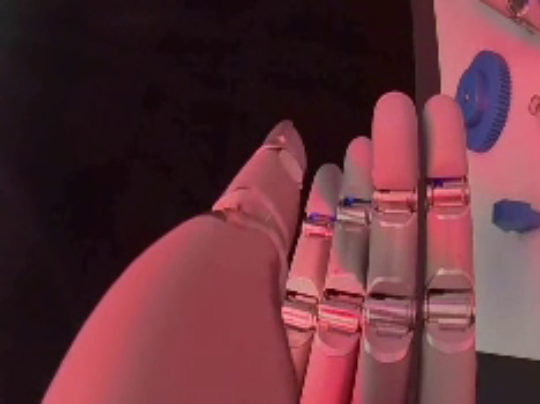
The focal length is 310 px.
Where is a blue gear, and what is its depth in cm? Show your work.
Pixel: (481, 102)
Opposite edges: (483, 51), (483, 151)
Apparent size = 151 - 51 = 100 px
Actual size ≈ 6.0 cm
Distance = focal length × actual size / apparent size = 310 × 6.0 / 100 = 18.6 cm
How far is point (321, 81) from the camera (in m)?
0.635
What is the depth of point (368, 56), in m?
0.622
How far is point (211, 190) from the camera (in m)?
0.650
